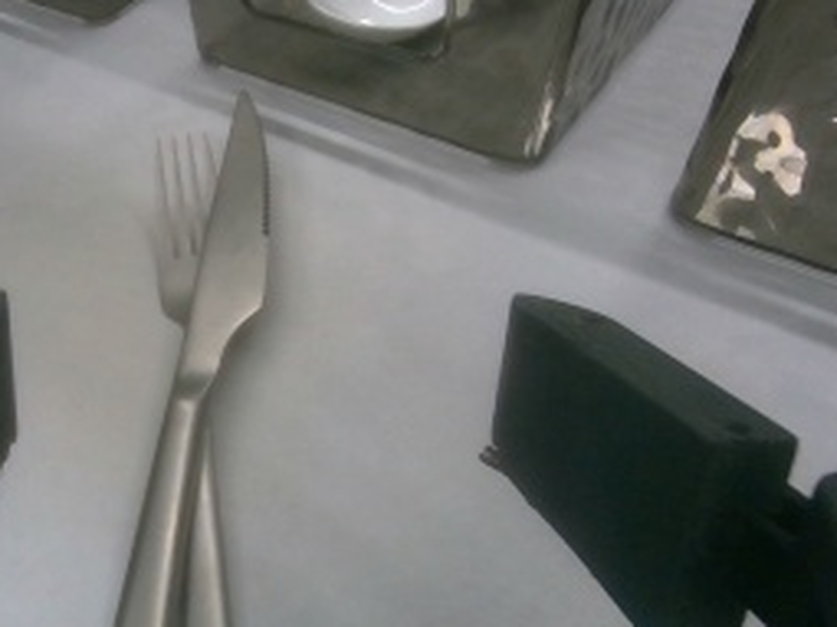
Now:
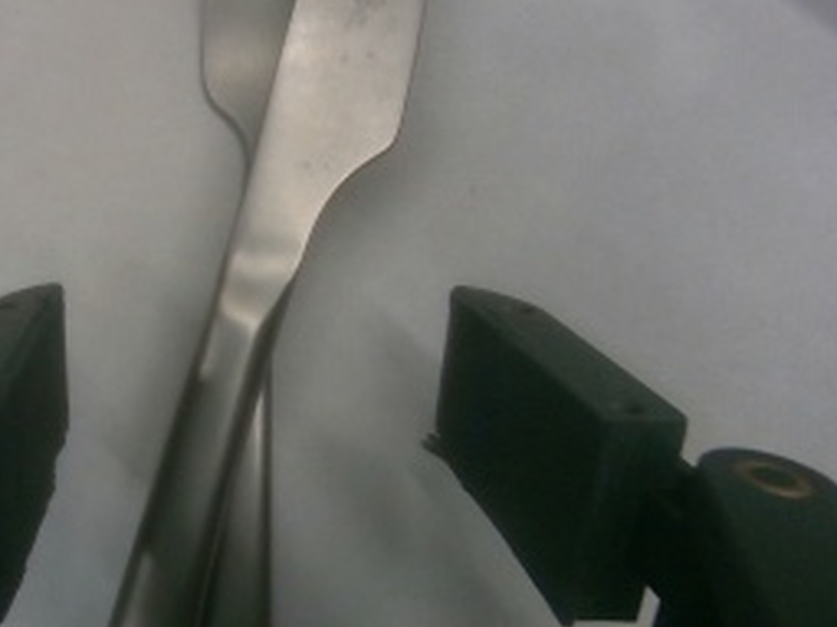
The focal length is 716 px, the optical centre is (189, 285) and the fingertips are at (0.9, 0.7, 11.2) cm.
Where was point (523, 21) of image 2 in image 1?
[340, 250]
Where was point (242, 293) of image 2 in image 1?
[185, 390]
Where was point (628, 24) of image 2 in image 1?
[399, 242]
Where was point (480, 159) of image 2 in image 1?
[327, 319]
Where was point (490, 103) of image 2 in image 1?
[328, 291]
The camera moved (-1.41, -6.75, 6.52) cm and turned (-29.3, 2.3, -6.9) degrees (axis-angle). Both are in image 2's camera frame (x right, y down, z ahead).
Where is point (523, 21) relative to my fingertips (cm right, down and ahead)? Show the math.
In image 1: (340, 250)
Lens distortion: small
Corrected for the turn = (340, 250) rotated by (29.3, -2.3, 6.9) degrees = (361, -139)
Parallax in x = 361 - 523 = -162 px
Pixels from centre = 361 - 189 = 172 px
Depth = (focal length * move right - pixels from centre * move ahead) / parallax = (716 * (-1.41) - 172 * 6.52) / (-162) = (-1009.56 - 1121.44) / (-162) = -2131 / (-162) = 13.2 cm
Right of the camera = (x - centre x) * depth / focal length = (523 - 189) * 13.2 / 716 = 6.2 cm
Down from the camera = (y - centre y) * depth / focal length = (21 - 285) * 13.2 / 716 = -4.9 cm
Offset = (right, down, depth) - fingertips = (6.2, -4.9, 13.2) - (0.9, 0.7, 11.2) = (5.3, -5.6, 2.0) cm
Between the fingers? no
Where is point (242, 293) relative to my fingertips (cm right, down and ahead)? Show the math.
In image 1: (185, 390)
Lens distortion: small
Corrected for the turn = (185, 390) rotated by (29.3, -2.3, 6.9) degrees = (165, 8)
Parallax in y = 8 - 293 = -285 px
Pixels from centre = 8 - 285 = -277 px
Depth = (focal length * move down - pixels from centre * move ahead) / parallax = (716 * (-6.75) - (-277) * 6.52) / (-285) = (-4833 - (-1806.04)) / (-285) = -3026.96 / (-285) = 10.6 cm
Right of the camera = (x - centre x) * depth / focal length = (242 - 189) * 10.6 / 716 = 0.8 cm
Down from the camera = (y - centre y) * depth / focal length = (293 - 285) * 10.6 / 716 = 0.1 cm
Offset = (right, down, depth) - fingertips = (0.8, 0.1, 10.6) - (0.9, 0.7, 11.2) = (-0.1, -0.6, -0.6) cm
Between the fingers? yes
